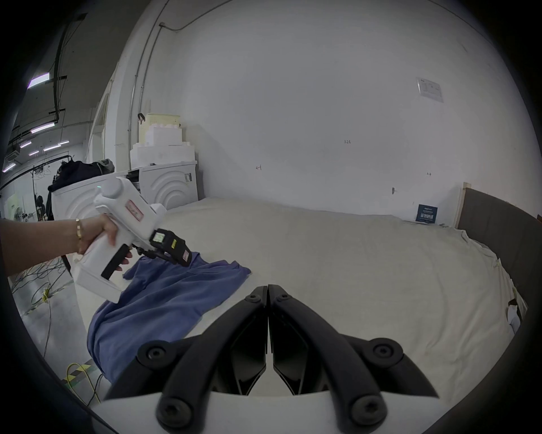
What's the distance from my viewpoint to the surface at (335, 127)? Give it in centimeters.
88.5
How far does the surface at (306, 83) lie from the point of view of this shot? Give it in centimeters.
84.7
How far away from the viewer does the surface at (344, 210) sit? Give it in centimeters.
102.1
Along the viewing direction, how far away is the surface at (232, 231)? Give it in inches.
26.5
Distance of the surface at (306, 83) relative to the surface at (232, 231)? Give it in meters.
1.088
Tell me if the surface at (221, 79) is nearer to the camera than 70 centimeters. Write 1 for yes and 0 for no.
0
